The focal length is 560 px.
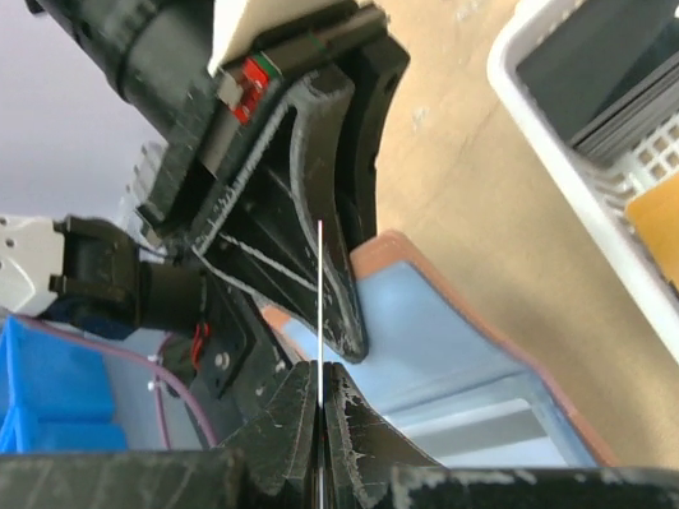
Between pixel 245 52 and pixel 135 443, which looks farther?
pixel 135 443

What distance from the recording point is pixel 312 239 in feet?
0.63

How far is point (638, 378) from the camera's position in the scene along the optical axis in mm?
236

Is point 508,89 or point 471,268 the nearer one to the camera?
point 508,89

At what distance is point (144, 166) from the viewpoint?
2.350ft

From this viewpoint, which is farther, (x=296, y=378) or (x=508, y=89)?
(x=508, y=89)

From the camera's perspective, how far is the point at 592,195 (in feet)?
0.74

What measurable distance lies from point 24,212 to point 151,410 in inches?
12.62

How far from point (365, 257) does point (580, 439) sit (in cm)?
10.4

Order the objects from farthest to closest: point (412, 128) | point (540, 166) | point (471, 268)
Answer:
point (412, 128)
point (471, 268)
point (540, 166)

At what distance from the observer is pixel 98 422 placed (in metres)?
0.61

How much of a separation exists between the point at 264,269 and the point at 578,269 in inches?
5.90

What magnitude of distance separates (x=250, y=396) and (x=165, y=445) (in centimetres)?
15.0

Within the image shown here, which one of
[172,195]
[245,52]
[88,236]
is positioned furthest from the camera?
[88,236]

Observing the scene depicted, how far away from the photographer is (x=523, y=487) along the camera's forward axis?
0.105 feet

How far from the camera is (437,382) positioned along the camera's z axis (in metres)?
0.22

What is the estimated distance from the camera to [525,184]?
297 mm

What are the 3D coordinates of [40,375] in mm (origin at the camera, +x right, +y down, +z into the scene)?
(-338, 137, 610)

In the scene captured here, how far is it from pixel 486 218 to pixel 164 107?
190 mm

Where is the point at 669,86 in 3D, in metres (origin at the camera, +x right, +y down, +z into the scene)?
(0.134, -0.068, 0.229)

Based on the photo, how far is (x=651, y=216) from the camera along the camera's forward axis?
0.21 m

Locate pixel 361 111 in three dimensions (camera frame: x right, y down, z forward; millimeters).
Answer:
(7, -46, 184)

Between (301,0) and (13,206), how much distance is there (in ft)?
2.17
